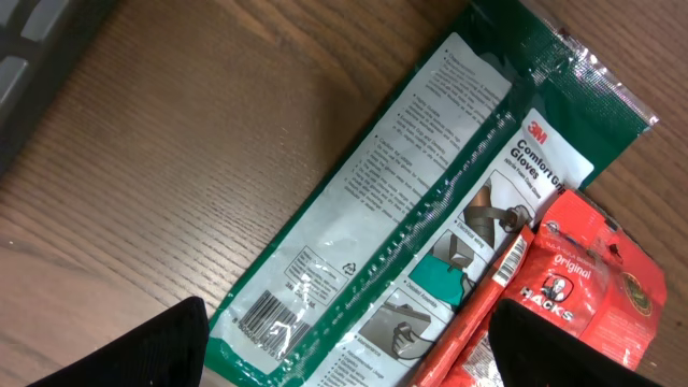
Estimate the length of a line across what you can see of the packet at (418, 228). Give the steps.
True span ≈ 11.5 cm
Endpoints: (345, 158), (476, 284)
Span in the image = sqrt((476 - 345)^2 + (284 - 158)^2) = 182 px
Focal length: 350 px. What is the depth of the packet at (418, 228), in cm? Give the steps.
Distance = focal length * true span / span in the image = 350 * 11.5 / 182 = 22.1 cm
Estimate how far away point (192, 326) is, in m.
0.091
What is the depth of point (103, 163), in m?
0.213
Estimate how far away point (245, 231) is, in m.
0.224
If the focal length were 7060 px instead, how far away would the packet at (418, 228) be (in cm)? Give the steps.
Distance = focal length * true span / span in the image = 7060 * 11.5 / 182 = 446.1 cm
